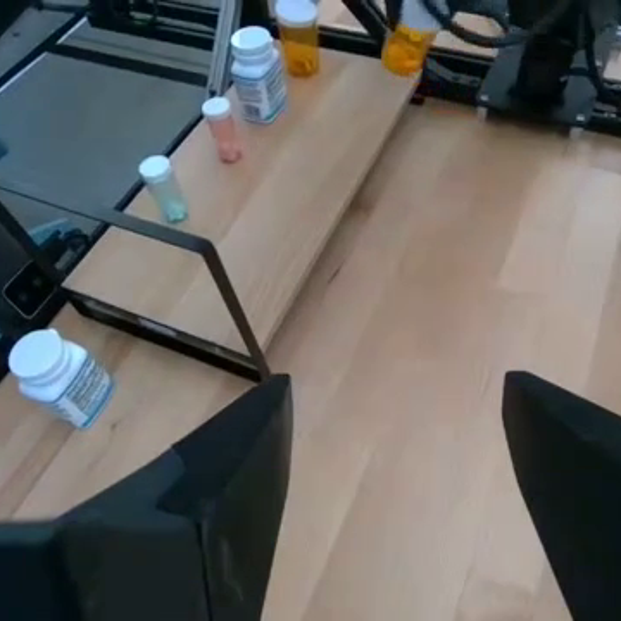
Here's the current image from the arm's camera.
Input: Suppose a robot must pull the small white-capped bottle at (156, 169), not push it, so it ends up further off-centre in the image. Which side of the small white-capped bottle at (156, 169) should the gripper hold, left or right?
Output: left
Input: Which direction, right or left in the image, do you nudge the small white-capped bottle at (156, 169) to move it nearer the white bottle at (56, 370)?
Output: left
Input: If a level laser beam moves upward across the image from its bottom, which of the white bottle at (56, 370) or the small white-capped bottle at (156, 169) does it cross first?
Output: the white bottle
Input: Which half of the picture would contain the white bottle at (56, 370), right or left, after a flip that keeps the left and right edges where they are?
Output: left
